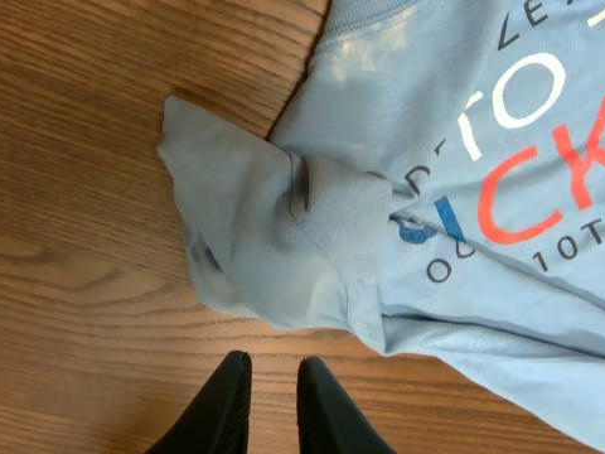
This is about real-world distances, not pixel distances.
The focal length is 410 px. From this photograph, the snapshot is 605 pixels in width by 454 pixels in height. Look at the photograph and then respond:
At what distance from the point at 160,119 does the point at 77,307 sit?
4.81 inches

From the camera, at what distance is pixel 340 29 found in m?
0.194

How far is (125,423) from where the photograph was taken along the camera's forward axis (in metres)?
0.266

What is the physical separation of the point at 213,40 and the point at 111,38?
4.7 cm

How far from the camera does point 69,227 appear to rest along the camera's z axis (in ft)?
0.702

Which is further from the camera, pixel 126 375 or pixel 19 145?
pixel 126 375

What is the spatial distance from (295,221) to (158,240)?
0.078 meters

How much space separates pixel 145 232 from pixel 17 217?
2.67 inches

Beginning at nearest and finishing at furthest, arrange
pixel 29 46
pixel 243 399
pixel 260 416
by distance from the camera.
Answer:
pixel 243 399 < pixel 29 46 < pixel 260 416

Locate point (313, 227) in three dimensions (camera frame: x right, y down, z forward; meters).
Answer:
(0.005, 0.000, 0.207)

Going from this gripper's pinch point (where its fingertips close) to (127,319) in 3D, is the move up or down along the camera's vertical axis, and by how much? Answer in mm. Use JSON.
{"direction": "down", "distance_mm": 21}

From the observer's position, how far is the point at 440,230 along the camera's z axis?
240 millimetres

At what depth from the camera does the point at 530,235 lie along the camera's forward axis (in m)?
0.247

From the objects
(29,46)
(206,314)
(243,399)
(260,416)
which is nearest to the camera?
(243,399)

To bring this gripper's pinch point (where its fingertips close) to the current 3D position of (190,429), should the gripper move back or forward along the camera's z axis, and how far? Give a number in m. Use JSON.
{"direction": "back", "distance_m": 0.036}

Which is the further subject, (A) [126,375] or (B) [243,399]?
(A) [126,375]

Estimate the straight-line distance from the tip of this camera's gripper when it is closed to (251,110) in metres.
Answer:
0.144

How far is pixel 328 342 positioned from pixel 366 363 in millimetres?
31

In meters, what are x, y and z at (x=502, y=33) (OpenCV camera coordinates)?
(0.097, -0.094, 0.204)

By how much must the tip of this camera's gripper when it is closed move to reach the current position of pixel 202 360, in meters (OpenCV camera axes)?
(-0.056, 0.050, 0.159)

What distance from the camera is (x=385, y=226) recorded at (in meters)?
0.220

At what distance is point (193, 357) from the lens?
253mm

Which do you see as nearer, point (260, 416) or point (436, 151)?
point (436, 151)

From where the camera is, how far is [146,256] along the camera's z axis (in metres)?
0.225

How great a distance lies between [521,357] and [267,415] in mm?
174

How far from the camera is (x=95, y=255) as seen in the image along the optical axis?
22.1 centimetres

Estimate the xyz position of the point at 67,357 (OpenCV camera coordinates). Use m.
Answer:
(-0.145, 0.081, 0.243)
